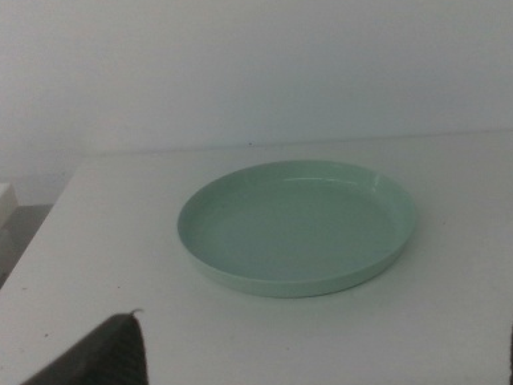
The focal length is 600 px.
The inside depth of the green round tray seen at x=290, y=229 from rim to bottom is 1.6cm.
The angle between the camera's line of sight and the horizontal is 28 degrees.
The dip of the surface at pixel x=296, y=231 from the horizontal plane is 0 degrees.
